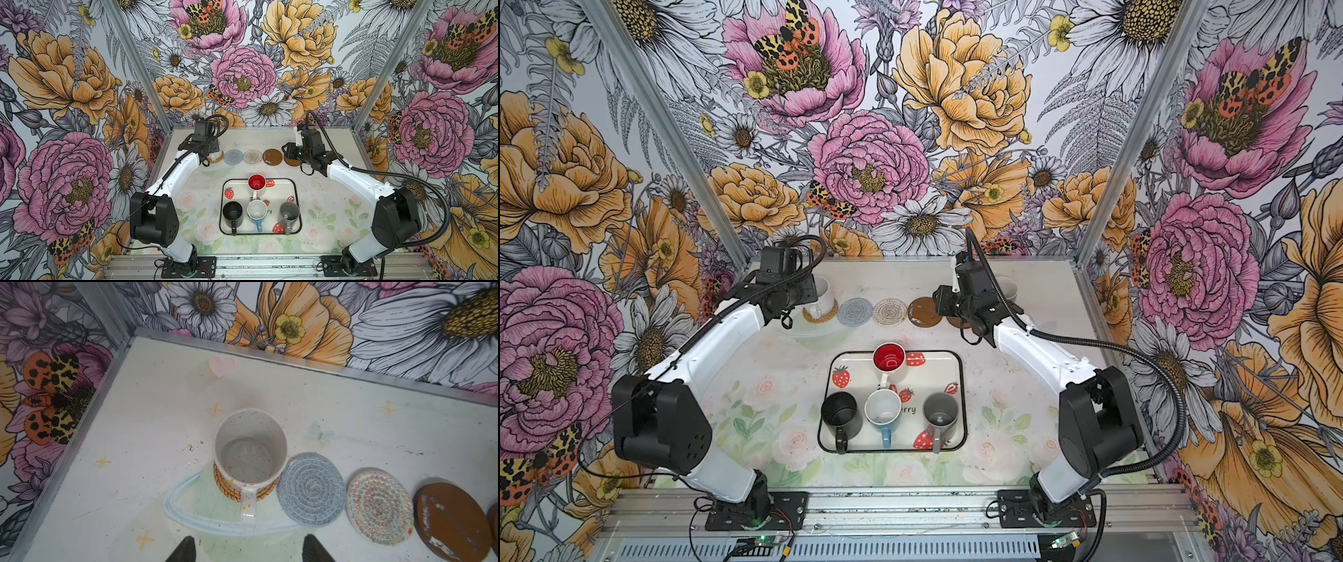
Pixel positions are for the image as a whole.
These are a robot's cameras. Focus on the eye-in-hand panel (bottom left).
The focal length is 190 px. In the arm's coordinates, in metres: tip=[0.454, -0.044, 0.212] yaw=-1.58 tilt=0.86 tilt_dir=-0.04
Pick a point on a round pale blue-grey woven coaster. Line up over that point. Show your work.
Round pale blue-grey woven coaster: pixel (312, 489)
Spot straight below the gripper: (244, 533)
Offset right in the image: about 0.106 m
Offset up in the image: about 0.058 m
Image right, in the arm's axes = (cos(yaw), sin(yaw)) = (cos(-1.58), sin(-1.58)) = (-0.009, -1.000)
Image up, in the arm's axes = (-sin(yaw), cos(yaw)) = (1.000, -0.009)
Move = offset right * image right + offset up * image up = 0.106 * (-0.009, -1.000) + 0.058 * (1.000, -0.009) = (0.057, -0.107) m
Goal = tip + move = (0.454, -0.044) + (0.057, -0.107) = (0.511, -0.151) m
Distance to move = sqrt(0.057^2 + (-0.107)^2) = 0.121 m
Already lined up (within 0.02 m)? 0.121 >= 0.02, so no
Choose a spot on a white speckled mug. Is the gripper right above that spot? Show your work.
White speckled mug: pixel (250, 451)
Spot straight below the gripper: (244, 533)
Offset right in the image: about 0.010 m
Offset up in the image: about 0.114 m
Image right, in the arm's axes = (cos(yaw), sin(yaw)) = (cos(-1.58), sin(-1.58)) = (-0.009, -1.000)
Image up, in the arm's axes = (-sin(yaw), cos(yaw)) = (1.000, -0.009)
Move = offset right * image right + offset up * image up = 0.010 * (-0.009, -1.000) + 0.114 * (1.000, -0.009) = (0.114, -0.011) m
Goal = tip + move = (0.454, -0.044) + (0.114, -0.011) = (0.568, -0.055) m
Distance to move = sqrt(0.114^2 + (-0.011)^2) = 0.115 m
Lined up (within 0.02 m)? 0.115 >= 0.02, so no
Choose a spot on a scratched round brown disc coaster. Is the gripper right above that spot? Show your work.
Scratched round brown disc coaster: pixel (454, 524)
Spot straight below the gripper: (244, 533)
Offset right in the image: about 0.316 m
Offset up in the image: about 0.009 m
Image right, in the arm's axes = (cos(yaw), sin(yaw)) = (cos(-1.58), sin(-1.58)) = (-0.009, -1.000)
Image up, in the arm's axes = (-sin(yaw), cos(yaw)) = (1.000, -0.009)
Move = offset right * image right + offset up * image up = 0.316 * (-0.009, -1.000) + 0.009 * (1.000, -0.009) = (0.006, -0.316) m
Goal = tip + move = (0.454, -0.044) + (0.006, -0.316) = (0.460, -0.360) m
Distance to move = sqrt(0.006^2 + (-0.316)^2) = 0.316 m
Lined up (within 0.02 m)? 0.316 >= 0.02, so no
